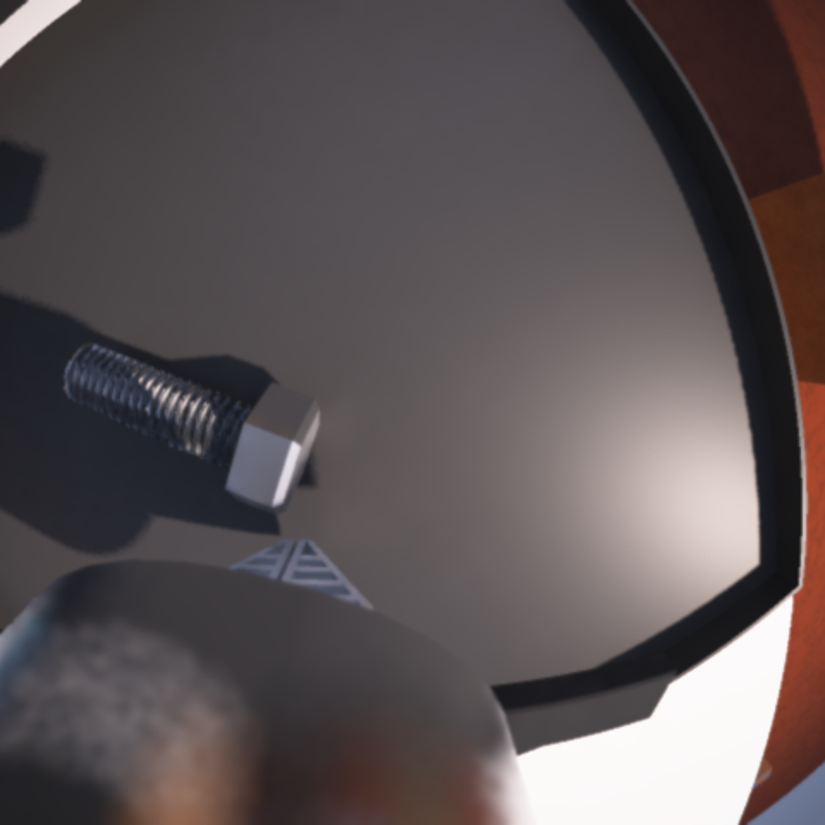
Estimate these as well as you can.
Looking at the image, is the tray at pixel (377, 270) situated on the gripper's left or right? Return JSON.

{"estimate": "right"}

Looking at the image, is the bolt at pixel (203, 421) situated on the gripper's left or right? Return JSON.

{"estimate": "left"}

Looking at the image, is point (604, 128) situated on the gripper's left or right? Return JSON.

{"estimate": "right"}

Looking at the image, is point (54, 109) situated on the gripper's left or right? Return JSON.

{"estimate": "left"}

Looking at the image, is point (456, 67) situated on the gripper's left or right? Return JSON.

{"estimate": "right"}

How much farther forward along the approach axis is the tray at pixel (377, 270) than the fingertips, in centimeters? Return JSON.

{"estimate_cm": 1.5}

